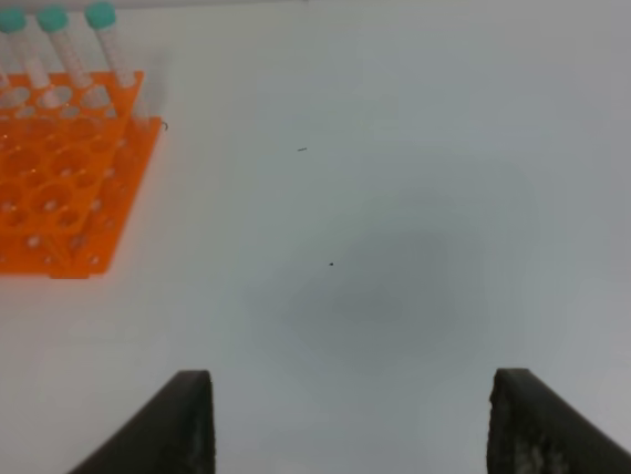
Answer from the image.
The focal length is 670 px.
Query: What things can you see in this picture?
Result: An orange rack, clear tubes with teal caps, a pale tabletop with small dark marks, and two dark gripper fingers.
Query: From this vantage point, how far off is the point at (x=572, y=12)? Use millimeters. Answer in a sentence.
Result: Relative to the camera, the point at (x=572, y=12) sits at a depth of 641 mm.
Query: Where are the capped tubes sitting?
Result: In the orange rack
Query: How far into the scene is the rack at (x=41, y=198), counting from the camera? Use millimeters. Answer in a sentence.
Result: Along the camera's viewing axis, the rack at (x=41, y=198) is 464 mm out.
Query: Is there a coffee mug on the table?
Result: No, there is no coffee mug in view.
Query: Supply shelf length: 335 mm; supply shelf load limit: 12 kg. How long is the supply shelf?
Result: 335 mm
